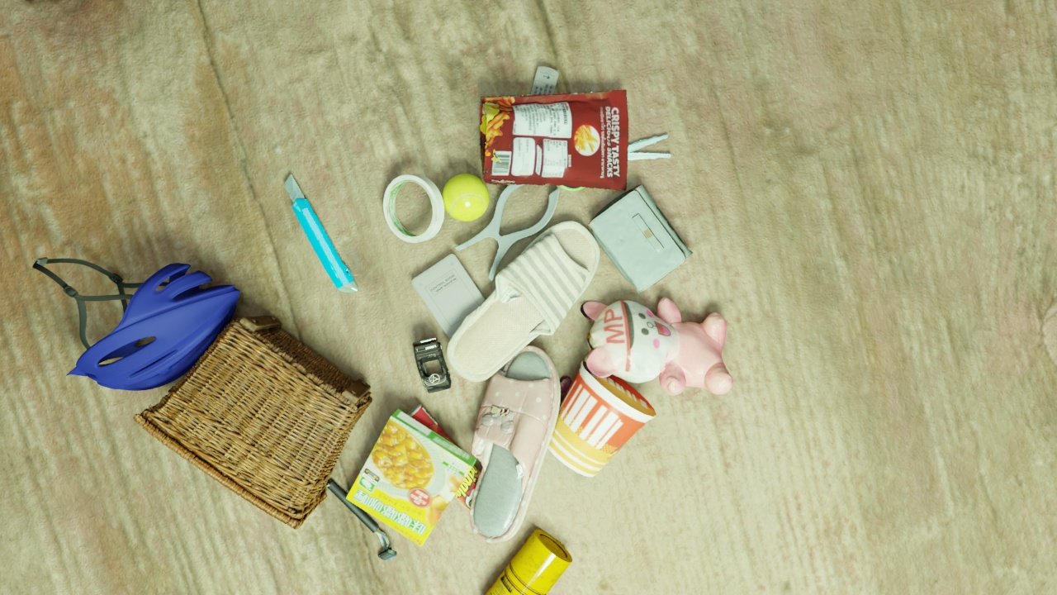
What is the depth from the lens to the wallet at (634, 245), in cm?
107.1
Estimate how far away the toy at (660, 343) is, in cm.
106.0
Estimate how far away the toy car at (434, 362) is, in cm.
106.7
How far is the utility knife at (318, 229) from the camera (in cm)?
106.7
